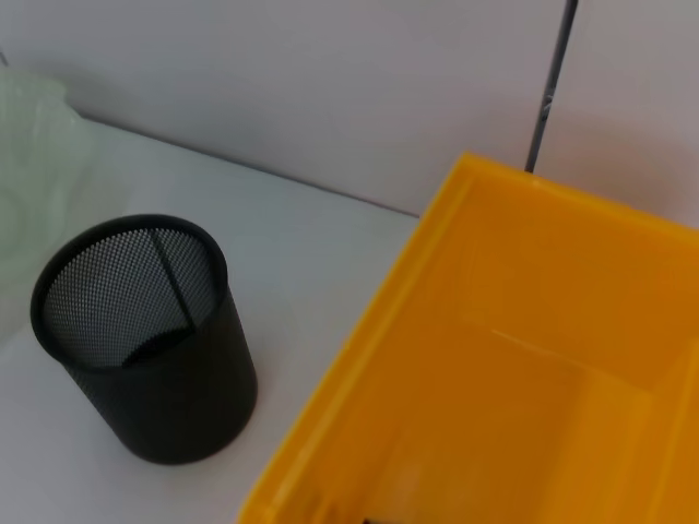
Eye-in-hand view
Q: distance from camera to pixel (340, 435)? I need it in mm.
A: 254mm
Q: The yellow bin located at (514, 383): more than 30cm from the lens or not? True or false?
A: true
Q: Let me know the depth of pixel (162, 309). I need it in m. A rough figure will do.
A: 0.36m
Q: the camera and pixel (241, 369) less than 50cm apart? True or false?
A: true
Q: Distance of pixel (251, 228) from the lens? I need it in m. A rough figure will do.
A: 0.44m
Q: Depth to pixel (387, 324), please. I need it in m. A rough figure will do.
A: 0.26m
